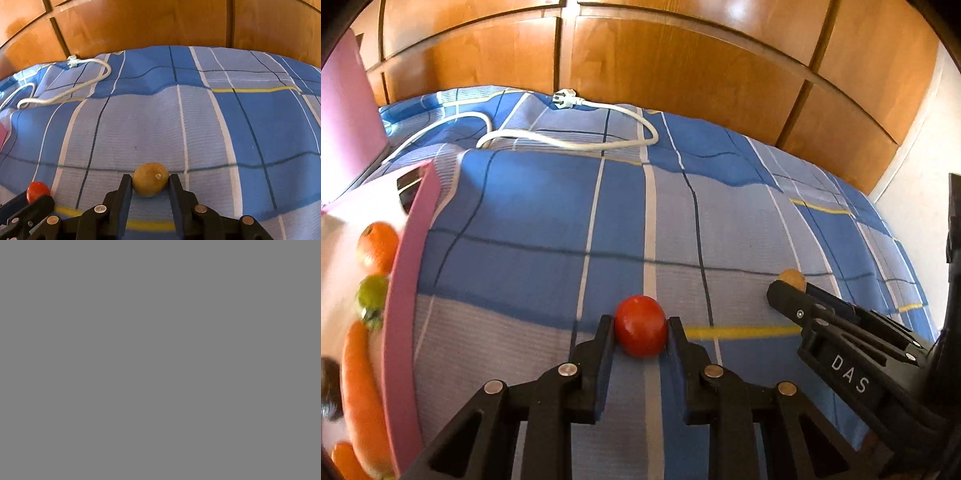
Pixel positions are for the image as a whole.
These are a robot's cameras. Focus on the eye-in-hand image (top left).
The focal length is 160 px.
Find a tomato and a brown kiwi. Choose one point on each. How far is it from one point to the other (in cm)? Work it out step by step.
Tomato: pixel (36, 189), depth ≈ 11.6 cm
Brown kiwi: pixel (150, 182), depth ≈ 10.9 cm
Difference across the image ≈ 10.8 cm
Depth difference = 11.6 - 10.9 = 0.7 cm
Straight-line distance = √(difference across the image² + depth difference²) = √(10.8² + 0.7²) = 10.8 cm
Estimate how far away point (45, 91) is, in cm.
26.1
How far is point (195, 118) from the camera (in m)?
0.157
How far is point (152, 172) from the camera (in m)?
0.112
